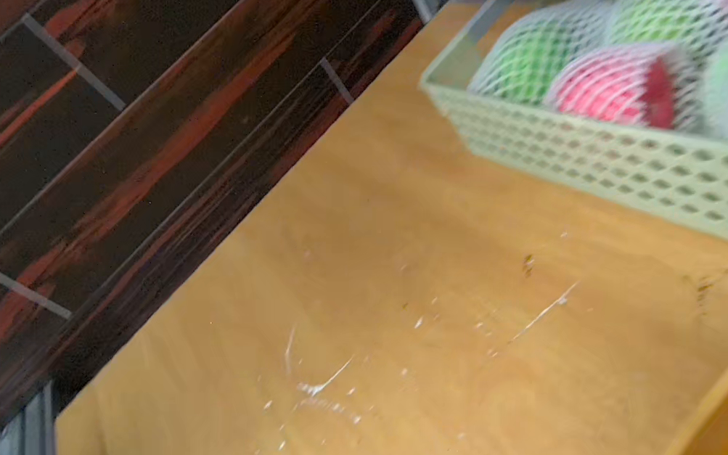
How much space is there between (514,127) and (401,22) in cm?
49.6

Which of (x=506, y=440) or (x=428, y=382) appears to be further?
(x=428, y=382)

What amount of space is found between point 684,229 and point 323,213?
0.374m

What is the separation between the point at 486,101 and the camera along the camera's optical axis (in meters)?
0.359

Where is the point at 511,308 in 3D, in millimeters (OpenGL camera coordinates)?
(105, -53, -327)

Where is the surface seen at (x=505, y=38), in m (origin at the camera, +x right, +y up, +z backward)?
(0.118, 0.141, -0.400)

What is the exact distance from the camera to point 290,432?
15.27 inches

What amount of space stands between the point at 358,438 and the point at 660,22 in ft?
1.118

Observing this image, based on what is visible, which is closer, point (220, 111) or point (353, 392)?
point (353, 392)

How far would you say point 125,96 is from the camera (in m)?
0.668

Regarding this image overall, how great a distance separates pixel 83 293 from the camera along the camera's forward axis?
2.323 feet

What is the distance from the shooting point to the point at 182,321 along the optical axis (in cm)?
60.6

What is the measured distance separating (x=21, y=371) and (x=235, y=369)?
0.385m

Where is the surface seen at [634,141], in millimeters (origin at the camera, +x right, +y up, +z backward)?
(153, 46, -260)

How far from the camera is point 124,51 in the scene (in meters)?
0.655

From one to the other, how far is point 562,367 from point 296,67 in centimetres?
59.0

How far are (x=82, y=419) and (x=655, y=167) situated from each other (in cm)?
64.6

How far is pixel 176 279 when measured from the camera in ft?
2.482

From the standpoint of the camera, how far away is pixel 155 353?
60.0 centimetres

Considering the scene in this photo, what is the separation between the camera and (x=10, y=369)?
0.695 metres

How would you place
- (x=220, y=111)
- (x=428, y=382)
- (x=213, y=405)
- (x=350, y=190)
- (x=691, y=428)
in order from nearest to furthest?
(x=691, y=428), (x=428, y=382), (x=213, y=405), (x=350, y=190), (x=220, y=111)

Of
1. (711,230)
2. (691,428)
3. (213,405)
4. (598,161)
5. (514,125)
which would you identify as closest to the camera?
(691,428)

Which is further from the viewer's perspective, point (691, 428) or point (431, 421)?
point (431, 421)
